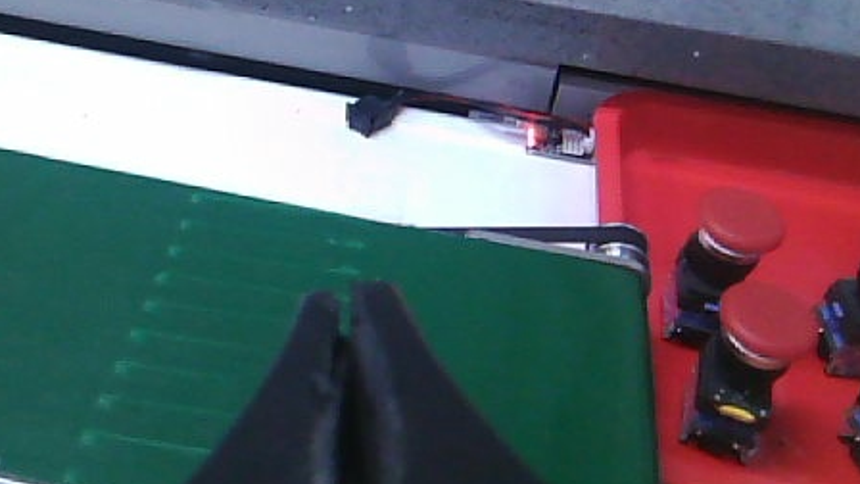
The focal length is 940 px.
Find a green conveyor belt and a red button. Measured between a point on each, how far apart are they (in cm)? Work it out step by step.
Green conveyor belt: pixel (41, 319), depth ≈ 36.5 cm
Red button: pixel (740, 217), depth ≈ 42.2 cm
Difference across the image ≈ 29.5 cm
Depth difference = 42.2 − 36.5 = 5.7 cm
Straight-line distance = √(difference across the image² + depth difference²) = √(29.5² + 5.7²) = 30.0 cm
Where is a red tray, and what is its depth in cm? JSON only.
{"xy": [837, 175], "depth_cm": 55.1}
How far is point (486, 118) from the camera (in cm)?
59.4
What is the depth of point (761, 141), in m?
0.55
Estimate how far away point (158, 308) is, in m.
0.37
